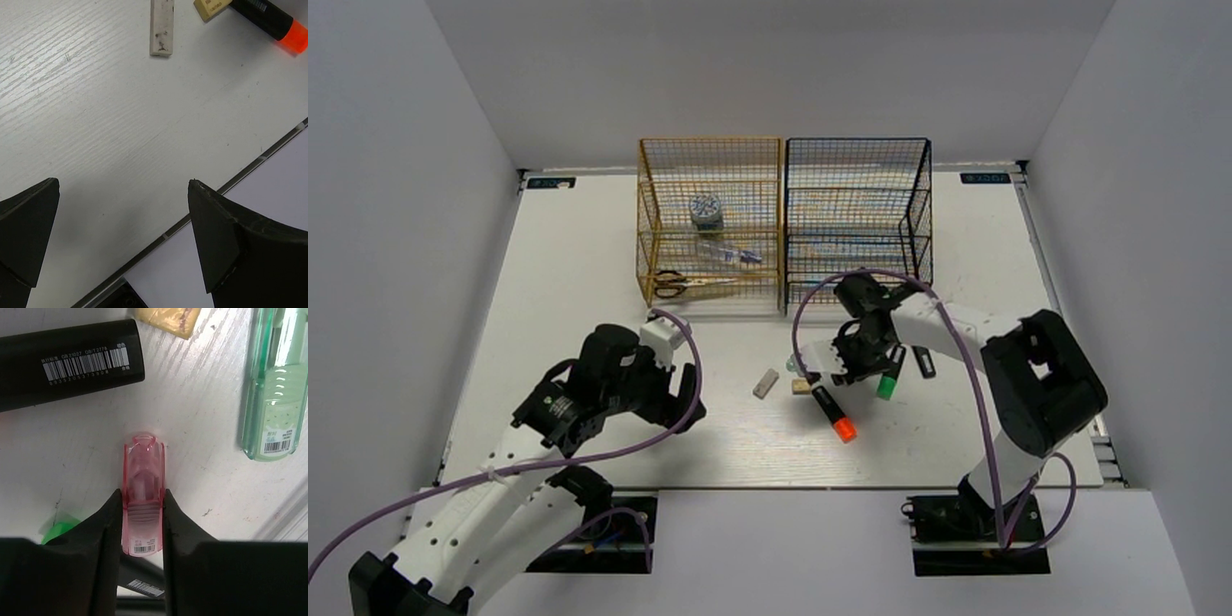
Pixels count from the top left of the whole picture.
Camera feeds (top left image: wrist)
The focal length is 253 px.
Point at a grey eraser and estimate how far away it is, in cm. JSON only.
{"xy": [162, 27], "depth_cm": 24.1}
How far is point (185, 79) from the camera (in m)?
0.263
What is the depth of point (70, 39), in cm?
23.0
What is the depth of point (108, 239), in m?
0.259
